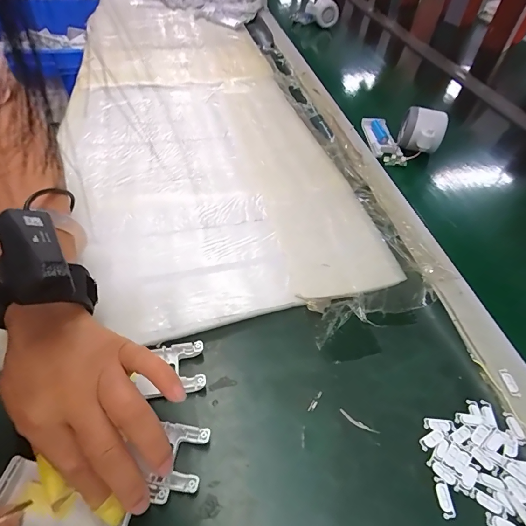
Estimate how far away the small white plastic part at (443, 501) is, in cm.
24.1
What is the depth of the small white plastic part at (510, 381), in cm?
29.2
